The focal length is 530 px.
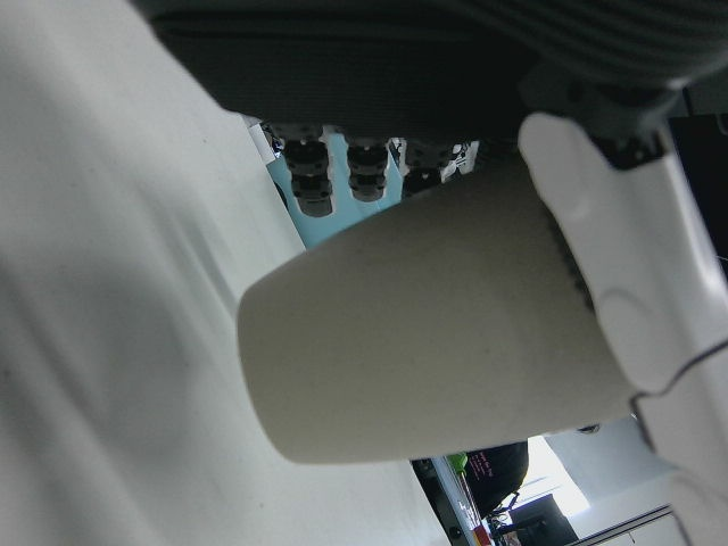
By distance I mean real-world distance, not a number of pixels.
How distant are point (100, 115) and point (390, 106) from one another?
174mm

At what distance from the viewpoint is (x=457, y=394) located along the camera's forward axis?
0.108 m

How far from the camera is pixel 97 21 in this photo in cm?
25.4

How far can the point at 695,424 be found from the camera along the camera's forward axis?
7.4cm

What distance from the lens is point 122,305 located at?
0.547ft

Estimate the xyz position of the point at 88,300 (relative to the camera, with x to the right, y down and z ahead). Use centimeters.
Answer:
(-7.9, 0.9, 15.0)

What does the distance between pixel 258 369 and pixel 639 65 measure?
0.320 feet

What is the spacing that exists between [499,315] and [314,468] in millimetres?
206

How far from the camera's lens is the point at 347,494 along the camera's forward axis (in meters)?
0.319

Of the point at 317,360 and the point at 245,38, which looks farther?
the point at 317,360

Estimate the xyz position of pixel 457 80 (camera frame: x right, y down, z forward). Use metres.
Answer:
(0.014, -0.029, 0.079)

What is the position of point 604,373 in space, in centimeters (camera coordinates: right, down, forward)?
(4.6, 2.0, 10.1)

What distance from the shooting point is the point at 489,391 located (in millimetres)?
106

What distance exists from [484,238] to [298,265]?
0.047 metres

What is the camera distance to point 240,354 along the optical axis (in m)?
0.128

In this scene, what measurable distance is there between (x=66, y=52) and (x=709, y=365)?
23.5 cm

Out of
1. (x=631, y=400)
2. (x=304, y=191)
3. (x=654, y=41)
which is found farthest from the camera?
(x=304, y=191)

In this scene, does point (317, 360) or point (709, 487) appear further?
point (317, 360)

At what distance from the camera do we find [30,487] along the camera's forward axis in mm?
105

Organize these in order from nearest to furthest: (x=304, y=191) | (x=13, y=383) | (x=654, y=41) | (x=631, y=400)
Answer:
(x=654, y=41) → (x=631, y=400) → (x=13, y=383) → (x=304, y=191)

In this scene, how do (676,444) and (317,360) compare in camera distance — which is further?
(317,360)

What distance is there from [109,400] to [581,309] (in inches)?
4.73

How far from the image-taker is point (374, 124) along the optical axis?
0.286ft
